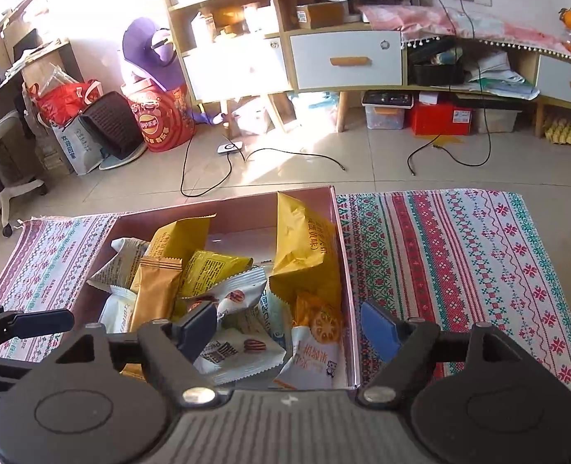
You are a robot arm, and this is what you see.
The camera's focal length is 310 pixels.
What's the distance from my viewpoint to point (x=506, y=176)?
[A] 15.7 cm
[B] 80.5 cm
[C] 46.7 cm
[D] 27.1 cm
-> B
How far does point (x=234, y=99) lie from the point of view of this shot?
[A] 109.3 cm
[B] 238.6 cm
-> A
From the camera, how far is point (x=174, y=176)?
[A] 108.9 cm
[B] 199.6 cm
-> A
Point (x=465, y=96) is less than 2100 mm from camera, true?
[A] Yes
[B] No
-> A
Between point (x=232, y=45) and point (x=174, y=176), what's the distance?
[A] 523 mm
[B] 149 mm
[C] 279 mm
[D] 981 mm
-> A
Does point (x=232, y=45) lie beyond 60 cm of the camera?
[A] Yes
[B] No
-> A
